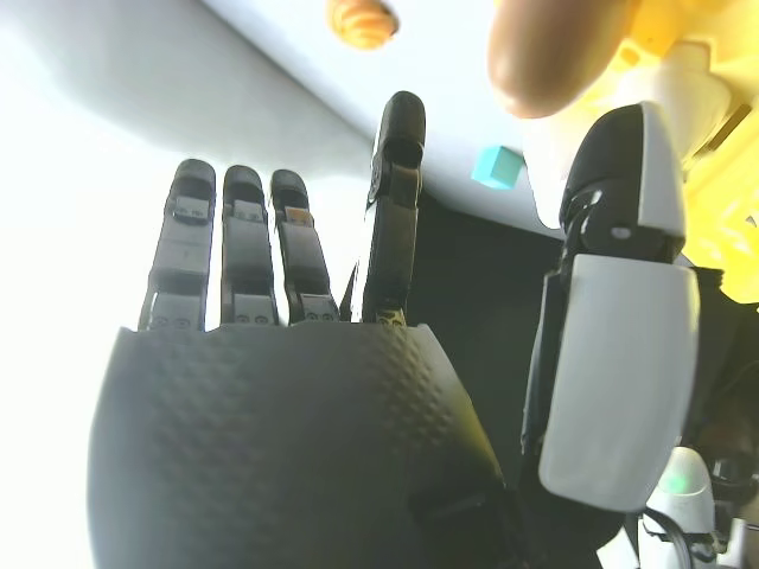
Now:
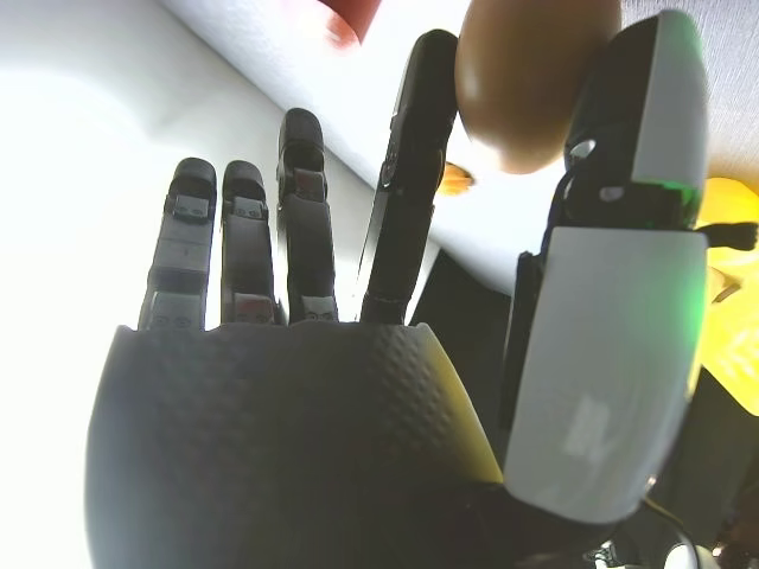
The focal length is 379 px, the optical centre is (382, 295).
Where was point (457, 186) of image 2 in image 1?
[374, 29]
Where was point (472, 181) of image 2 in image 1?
[395, 25]
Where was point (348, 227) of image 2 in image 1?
[268, 128]
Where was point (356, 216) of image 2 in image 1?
[277, 114]
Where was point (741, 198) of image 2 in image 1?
out of view
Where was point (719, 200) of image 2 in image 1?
out of view
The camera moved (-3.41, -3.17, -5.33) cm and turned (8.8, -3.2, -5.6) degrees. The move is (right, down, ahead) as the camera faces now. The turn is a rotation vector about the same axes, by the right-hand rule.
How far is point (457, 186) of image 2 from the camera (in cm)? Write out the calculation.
In image 1: (374, 29)
Lens distortion: too large to triangulate
Depth: about 27.0 cm
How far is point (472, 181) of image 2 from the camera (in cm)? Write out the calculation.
In image 1: (395, 25)
Lens distortion: too large to triangulate
Depth: about 27.3 cm
